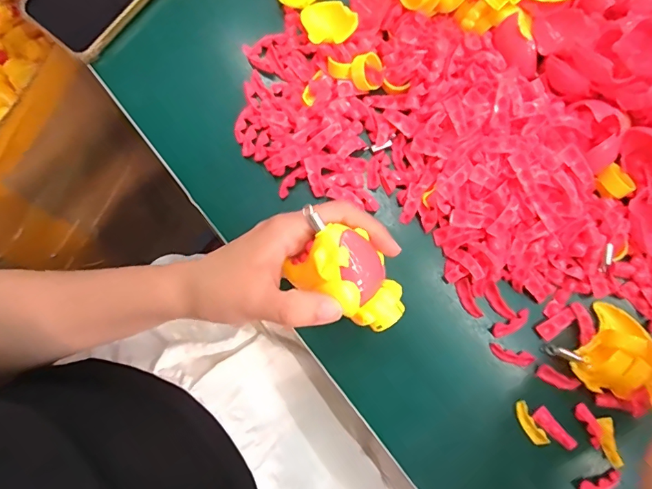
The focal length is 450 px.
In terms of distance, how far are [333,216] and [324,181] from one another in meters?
0.074

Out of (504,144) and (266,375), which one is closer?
(504,144)

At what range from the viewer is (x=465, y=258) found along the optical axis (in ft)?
1.022

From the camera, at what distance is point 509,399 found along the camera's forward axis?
0.302 metres

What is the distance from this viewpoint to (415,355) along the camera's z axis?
0.314m

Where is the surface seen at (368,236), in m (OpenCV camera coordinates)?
(0.026, -0.005, 0.266)

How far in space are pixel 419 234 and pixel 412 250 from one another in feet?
0.043

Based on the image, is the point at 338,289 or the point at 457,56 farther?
the point at 457,56

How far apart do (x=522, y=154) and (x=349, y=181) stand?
11.9 cm

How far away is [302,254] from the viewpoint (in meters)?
0.280

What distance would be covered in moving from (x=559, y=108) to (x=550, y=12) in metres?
0.075

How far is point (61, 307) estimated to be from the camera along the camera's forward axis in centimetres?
30.9

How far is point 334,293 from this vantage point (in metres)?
0.248

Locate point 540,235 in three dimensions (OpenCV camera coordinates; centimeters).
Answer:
(14.5, -0.6, 29.9)

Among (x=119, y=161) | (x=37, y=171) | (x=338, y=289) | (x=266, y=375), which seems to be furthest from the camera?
(x=119, y=161)

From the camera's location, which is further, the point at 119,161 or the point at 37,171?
the point at 119,161

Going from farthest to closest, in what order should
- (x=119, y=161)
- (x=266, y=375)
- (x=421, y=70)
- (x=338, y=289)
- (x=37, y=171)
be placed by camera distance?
(x=119, y=161) > (x=37, y=171) > (x=266, y=375) > (x=421, y=70) > (x=338, y=289)

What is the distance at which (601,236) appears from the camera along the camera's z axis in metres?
0.303

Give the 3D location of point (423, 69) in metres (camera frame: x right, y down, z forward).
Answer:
(0.071, -0.127, 0.325)

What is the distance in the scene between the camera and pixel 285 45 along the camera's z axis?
1.162ft

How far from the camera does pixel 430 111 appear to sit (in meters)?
0.316

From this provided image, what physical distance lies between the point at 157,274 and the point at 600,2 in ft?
1.169

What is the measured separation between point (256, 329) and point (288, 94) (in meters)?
0.194
